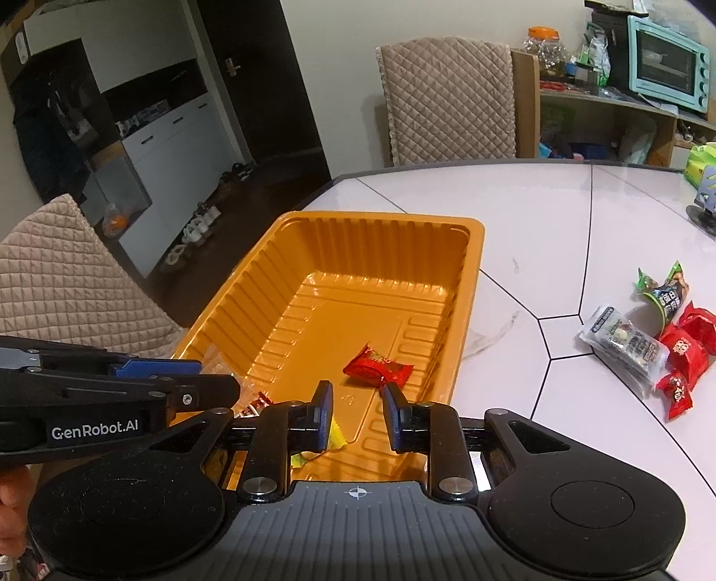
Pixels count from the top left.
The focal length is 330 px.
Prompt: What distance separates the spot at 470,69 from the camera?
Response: 81.5 centimeters

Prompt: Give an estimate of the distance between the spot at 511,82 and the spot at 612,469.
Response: 116.2 centimeters

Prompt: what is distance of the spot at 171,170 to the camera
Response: 195.7 centimeters

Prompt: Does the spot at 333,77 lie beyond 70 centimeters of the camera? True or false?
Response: true

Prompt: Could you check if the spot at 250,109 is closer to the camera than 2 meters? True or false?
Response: false

